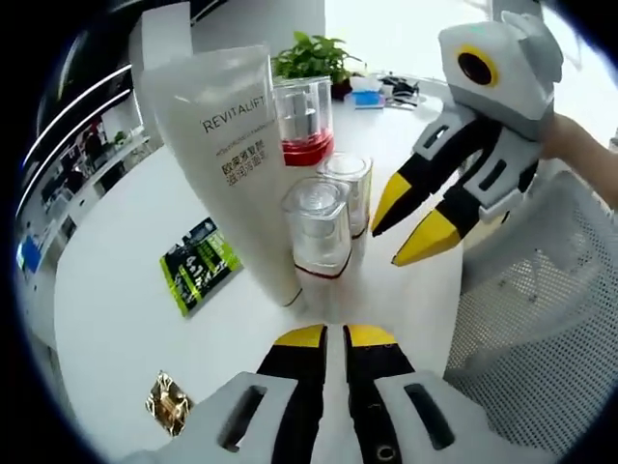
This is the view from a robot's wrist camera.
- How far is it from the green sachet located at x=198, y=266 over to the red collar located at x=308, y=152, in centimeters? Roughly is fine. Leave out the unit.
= 19
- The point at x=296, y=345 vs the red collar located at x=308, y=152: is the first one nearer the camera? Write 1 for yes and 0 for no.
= 1
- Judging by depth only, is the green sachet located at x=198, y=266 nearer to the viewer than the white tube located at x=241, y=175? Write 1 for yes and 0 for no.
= 0
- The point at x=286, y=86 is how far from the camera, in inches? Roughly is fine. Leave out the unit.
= 3
